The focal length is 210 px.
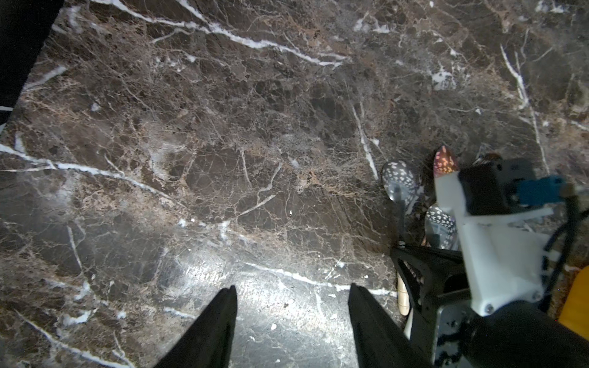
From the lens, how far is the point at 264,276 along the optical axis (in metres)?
0.229

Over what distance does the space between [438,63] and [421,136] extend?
0.288ft

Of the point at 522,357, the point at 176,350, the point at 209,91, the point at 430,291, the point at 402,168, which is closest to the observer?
the point at 176,350

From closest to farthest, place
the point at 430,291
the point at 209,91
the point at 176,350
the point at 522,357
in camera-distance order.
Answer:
the point at 176,350 < the point at 522,357 < the point at 430,291 < the point at 209,91

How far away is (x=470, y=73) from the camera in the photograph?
0.258m

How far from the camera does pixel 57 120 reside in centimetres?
20.5

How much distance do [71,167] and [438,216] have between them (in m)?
0.403

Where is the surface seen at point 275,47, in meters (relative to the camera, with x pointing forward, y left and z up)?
(0.230, 0.015, 0.137)

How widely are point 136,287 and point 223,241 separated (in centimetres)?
9.7

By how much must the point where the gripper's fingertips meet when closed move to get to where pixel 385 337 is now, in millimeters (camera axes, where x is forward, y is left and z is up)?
(-32, -29, 5)

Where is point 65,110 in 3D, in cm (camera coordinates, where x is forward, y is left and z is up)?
(20.5, 22.4, 6.3)

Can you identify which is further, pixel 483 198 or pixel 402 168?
pixel 402 168

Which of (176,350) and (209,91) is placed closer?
(176,350)

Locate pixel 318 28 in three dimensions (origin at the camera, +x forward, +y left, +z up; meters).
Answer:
(0.235, -0.033, 0.161)

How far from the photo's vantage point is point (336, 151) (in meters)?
0.238

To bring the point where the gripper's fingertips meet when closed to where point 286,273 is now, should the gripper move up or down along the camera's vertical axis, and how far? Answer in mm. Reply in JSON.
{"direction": "down", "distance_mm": 49}

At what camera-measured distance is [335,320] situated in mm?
238

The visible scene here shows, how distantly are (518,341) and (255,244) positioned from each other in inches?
7.99

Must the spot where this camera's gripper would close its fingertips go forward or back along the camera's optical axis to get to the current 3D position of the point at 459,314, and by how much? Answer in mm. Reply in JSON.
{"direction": "forward", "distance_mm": 45}

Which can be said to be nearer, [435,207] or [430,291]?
[430,291]

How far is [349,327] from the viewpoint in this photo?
240 millimetres

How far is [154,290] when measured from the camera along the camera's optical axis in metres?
0.215

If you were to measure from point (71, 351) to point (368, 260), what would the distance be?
12.67 inches

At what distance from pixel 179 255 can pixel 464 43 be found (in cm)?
41.0

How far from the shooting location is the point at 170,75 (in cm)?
21.7

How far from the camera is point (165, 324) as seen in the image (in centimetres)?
21.7

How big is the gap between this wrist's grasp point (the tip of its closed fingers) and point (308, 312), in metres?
0.168
